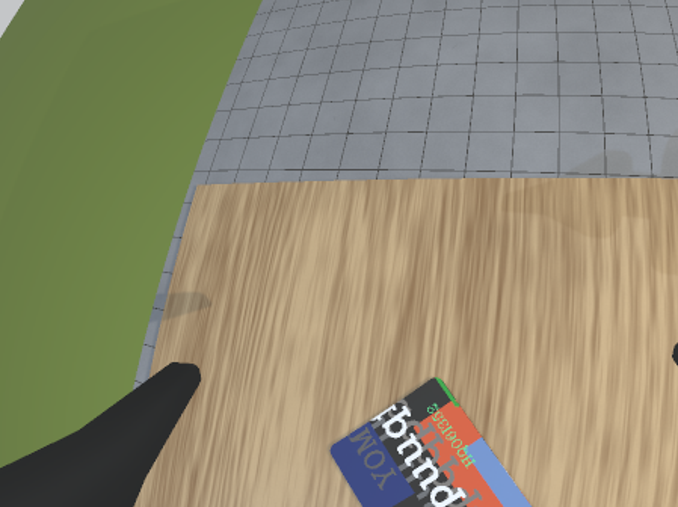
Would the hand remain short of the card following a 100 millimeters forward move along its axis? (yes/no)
no
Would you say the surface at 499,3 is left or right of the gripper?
The surface at 499,3? right.
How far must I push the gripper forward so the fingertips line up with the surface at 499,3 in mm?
The surface at 499,3: 185 millimeters.
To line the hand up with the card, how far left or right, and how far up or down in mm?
Adjust 10 millimeters right and 86 millimeters down.
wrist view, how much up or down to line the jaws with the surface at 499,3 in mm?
Shift 109 millimeters up to line up.
